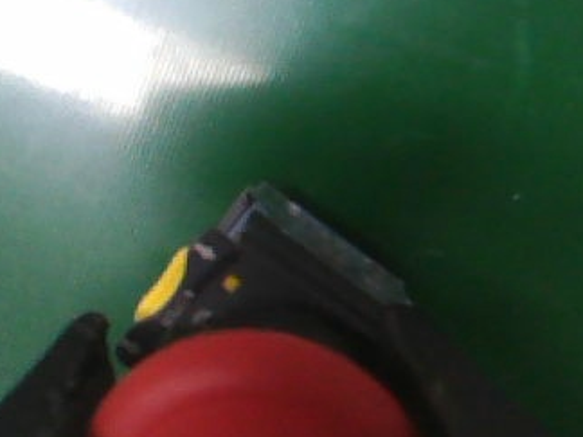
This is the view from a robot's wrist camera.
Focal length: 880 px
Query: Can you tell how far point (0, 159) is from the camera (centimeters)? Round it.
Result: I'd say 17 centimeters.
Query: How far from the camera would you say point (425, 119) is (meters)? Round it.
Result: It's roughly 0.17 meters from the lens.
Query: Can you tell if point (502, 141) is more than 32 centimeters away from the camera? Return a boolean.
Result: False
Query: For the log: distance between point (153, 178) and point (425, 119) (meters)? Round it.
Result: Just about 0.05 meters.
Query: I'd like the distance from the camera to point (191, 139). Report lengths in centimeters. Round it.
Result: 17 centimeters or so.
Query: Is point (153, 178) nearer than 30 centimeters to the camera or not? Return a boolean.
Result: True
